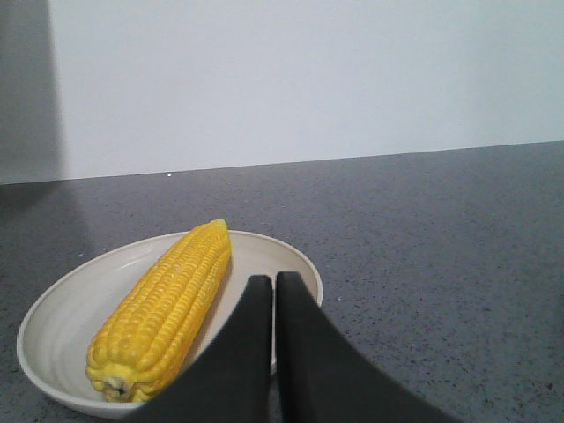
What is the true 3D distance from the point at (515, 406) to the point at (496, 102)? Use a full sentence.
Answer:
The direct distance between the point at (515, 406) and the point at (496, 102) works out to 21.7 inches.
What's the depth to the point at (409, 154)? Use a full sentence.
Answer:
Seen from the camera, the point at (409, 154) lies at a depth of 26.4 inches.
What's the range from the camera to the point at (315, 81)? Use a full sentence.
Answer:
The estimated depth of the point at (315, 81) from the camera is 25.4 inches.
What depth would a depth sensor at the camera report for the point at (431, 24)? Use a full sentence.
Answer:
Seen from the camera, the point at (431, 24) lies at a depth of 24.7 inches.
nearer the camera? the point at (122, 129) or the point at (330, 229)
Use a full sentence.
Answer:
Looking at the point at (122, 129) and the point at (330, 229), what sits nearer the lens is the point at (330, 229).
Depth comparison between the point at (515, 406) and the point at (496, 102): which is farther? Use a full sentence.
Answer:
Of the point at (515, 406) and the point at (496, 102), the more distant from the viewpoint is the point at (496, 102).
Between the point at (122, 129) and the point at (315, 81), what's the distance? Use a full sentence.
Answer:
The distance of the point at (122, 129) from the point at (315, 81) is about 11.7 inches.
